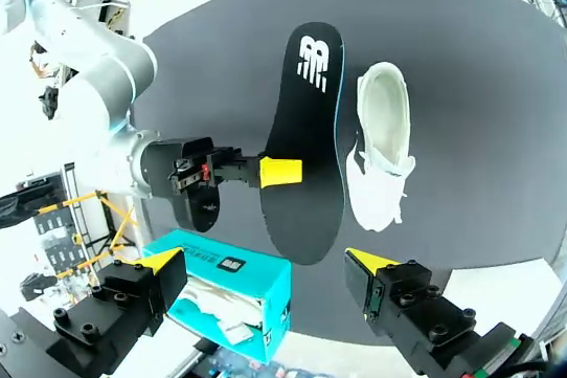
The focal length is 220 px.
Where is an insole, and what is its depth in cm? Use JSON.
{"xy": [303, 213], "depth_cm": 21.9}
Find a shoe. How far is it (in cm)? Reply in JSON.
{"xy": [380, 163], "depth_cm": 25.4}
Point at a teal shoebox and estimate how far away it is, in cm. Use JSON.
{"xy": [254, 275], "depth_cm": 45.0}
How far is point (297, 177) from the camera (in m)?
0.208
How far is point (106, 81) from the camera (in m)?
0.222
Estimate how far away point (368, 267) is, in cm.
7.7
